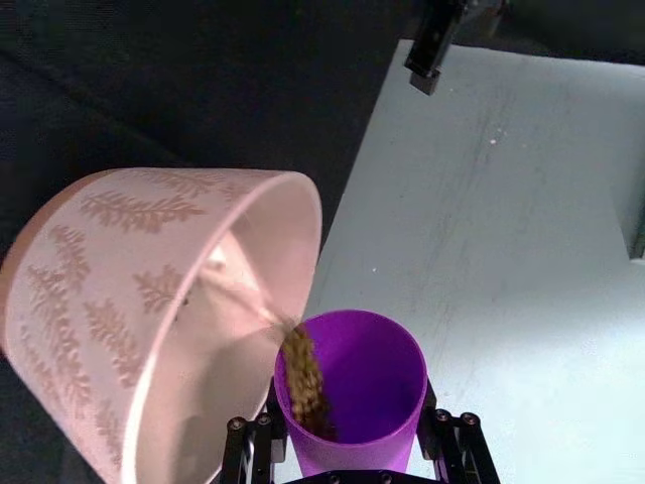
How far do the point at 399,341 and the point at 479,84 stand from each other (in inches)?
31.79

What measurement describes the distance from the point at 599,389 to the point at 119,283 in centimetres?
83.4

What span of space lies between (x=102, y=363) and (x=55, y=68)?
101mm

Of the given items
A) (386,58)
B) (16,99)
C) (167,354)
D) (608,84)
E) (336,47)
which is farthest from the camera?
(608,84)

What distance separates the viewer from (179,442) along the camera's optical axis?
6.77 inches

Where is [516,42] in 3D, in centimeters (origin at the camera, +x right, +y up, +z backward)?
(36.4, 37.3, -73.5)

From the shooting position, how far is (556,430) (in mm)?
697

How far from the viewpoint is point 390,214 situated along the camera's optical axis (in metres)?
0.81

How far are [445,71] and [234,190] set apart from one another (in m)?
0.84

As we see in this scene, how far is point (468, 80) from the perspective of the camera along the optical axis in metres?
0.82

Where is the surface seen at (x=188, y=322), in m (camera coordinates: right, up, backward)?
(-0.072, -0.043, -0.216)

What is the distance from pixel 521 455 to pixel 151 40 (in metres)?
0.83

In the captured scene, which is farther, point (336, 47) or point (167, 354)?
point (336, 47)

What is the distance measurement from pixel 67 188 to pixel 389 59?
18.47 inches

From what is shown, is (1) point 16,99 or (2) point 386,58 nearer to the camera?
(1) point 16,99

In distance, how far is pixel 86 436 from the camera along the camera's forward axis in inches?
4.40

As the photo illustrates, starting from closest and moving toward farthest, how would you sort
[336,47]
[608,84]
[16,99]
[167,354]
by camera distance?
1. [16,99]
2. [167,354]
3. [336,47]
4. [608,84]

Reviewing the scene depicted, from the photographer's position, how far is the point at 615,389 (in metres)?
0.69

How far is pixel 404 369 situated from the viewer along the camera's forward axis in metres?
0.16

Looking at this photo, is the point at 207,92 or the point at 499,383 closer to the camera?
the point at 207,92

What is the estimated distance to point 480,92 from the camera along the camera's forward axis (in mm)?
810

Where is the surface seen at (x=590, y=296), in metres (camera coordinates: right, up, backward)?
(0.488, -0.099, -0.715)

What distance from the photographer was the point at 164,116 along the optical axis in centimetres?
18.6
